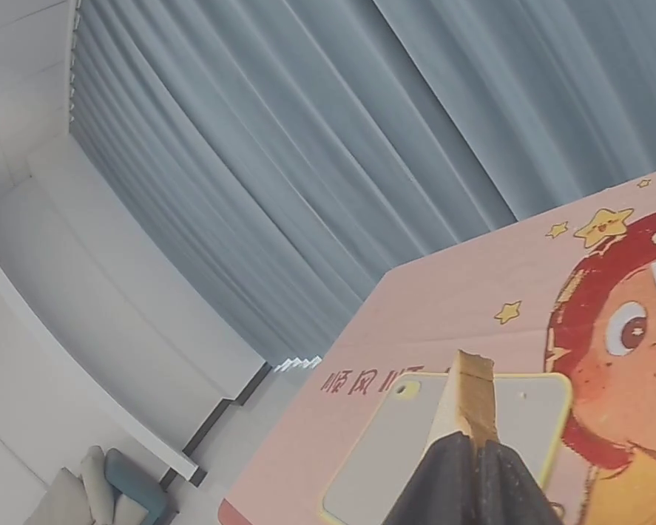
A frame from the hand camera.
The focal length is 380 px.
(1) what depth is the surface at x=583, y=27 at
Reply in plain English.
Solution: Somewhere near 65.9 centimetres.
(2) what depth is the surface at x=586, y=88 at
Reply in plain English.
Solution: Somewhere near 75.9 centimetres.
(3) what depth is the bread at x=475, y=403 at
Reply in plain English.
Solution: Somewhere near 10.0 centimetres.
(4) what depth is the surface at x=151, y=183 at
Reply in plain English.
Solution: Somewhere near 273.0 centimetres.
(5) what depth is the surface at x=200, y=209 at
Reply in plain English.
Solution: Somewhere near 247.6 centimetres.
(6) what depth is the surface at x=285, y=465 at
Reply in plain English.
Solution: Somewhere near 53.2 centimetres.
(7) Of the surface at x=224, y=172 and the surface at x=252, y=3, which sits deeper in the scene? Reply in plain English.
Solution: Farther: the surface at x=224, y=172
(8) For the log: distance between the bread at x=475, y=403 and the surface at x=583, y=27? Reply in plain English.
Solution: Around 96.5 centimetres.
